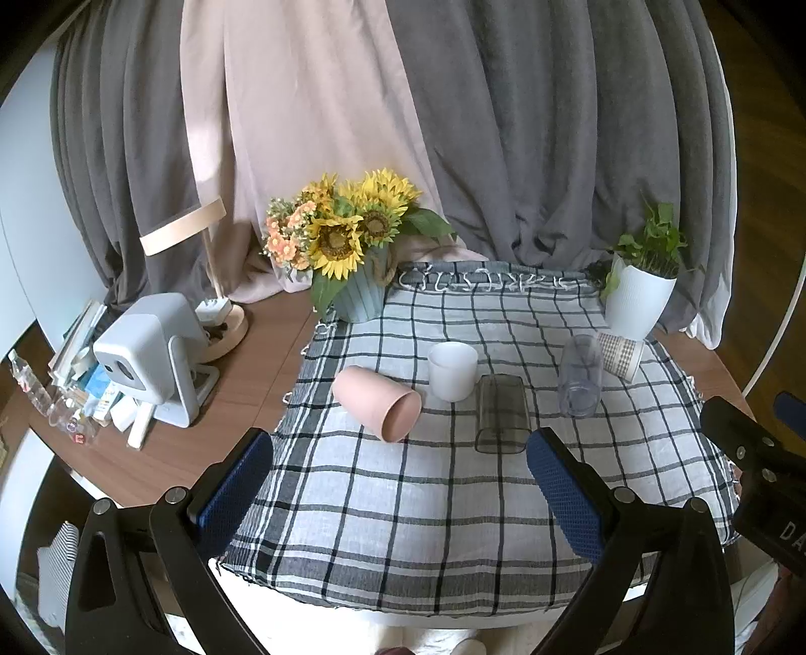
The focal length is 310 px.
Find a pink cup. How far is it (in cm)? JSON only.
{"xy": [378, 402], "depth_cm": 35.9}
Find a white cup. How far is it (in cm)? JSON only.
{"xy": [452, 371], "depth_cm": 38.7}
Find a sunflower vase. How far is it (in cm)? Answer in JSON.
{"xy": [360, 298], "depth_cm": 55.8}
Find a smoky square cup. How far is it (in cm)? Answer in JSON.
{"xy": [501, 414], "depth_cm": 40.5}
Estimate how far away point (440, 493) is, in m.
0.328
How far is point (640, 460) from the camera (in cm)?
30.9
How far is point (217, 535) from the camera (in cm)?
6.1
